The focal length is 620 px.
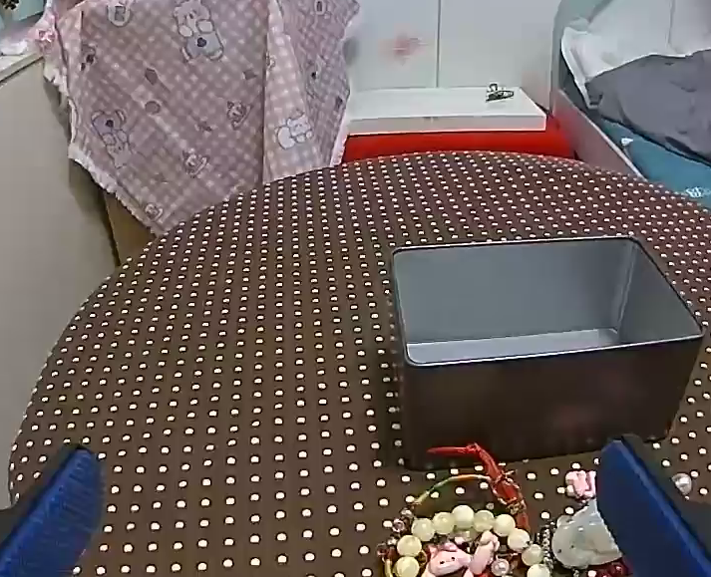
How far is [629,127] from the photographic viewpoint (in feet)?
4.599

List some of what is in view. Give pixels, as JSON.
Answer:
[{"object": "tin", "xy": [546, 345]}]

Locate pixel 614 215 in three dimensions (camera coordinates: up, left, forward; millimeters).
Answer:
(60, -215, 478)

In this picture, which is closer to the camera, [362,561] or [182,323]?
[362,561]

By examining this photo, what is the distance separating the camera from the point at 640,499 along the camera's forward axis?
0.295 feet

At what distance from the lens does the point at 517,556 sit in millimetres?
234

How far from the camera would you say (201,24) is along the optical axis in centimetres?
106.4

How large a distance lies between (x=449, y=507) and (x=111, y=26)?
1129 millimetres

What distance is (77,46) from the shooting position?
1.059 meters

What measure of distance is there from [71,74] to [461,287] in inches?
41.08

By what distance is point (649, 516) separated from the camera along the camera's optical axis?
0.086 metres

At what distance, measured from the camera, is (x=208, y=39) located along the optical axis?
107.7cm

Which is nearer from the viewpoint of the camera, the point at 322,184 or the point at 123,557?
the point at 123,557

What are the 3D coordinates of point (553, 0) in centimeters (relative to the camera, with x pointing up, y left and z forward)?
(87.7, -61.0, 166.9)

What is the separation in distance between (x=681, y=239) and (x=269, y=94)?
843 millimetres

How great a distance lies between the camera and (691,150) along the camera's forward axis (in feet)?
4.083

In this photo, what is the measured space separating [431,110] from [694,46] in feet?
3.145

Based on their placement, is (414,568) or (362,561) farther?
(362,561)
